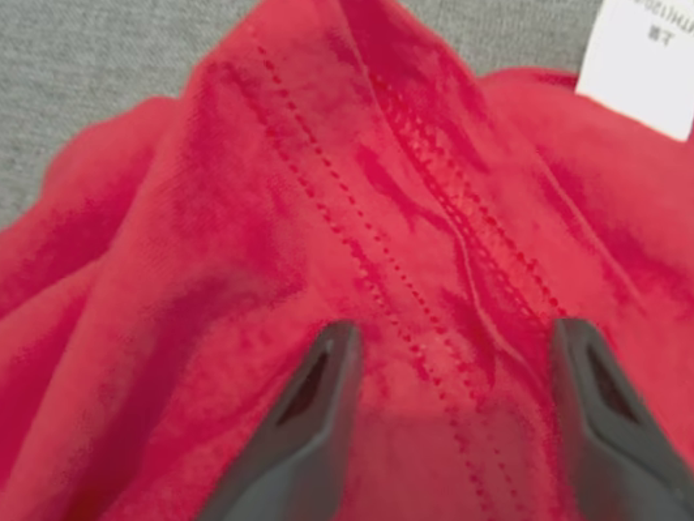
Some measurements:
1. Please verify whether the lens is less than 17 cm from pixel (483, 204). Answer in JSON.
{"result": true}
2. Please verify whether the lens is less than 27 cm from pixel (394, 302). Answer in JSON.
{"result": true}
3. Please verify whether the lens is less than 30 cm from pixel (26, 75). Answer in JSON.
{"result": true}
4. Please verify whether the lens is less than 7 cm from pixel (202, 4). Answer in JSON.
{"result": false}
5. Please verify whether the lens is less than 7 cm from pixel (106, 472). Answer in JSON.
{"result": false}
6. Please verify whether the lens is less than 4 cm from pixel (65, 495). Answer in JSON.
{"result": false}
